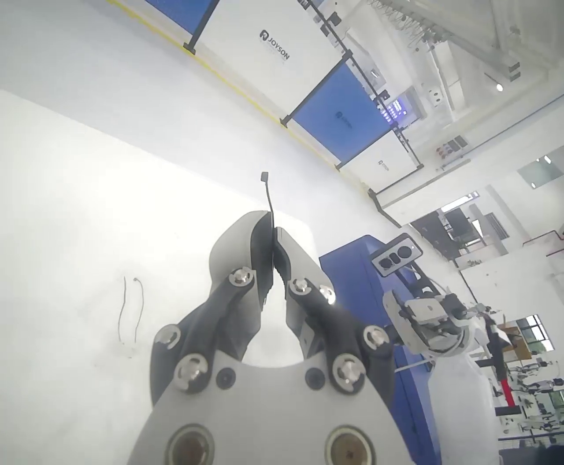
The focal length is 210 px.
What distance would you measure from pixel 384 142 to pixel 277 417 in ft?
14.807

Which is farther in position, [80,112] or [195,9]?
[195,9]

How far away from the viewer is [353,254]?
739 millimetres

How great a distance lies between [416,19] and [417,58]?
1.253 m

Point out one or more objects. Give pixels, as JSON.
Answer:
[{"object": "zip tie", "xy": [267, 189]}]

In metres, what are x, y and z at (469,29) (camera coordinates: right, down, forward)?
(3.891, -4.028, 3.586)

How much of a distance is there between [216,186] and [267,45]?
2.780 meters

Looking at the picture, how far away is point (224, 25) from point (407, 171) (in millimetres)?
4189

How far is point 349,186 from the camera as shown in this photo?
13.627 ft

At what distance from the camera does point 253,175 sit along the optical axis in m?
2.085

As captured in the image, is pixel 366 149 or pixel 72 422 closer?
pixel 72 422

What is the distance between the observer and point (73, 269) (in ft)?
0.938

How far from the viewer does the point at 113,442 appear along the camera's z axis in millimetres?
228

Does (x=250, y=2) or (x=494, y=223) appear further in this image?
(x=494, y=223)

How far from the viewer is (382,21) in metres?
4.005

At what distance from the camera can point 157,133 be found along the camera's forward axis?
1.492 meters

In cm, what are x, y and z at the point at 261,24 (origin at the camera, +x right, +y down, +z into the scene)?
(-13.1, -230.6, 221.6)

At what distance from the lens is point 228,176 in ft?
6.001
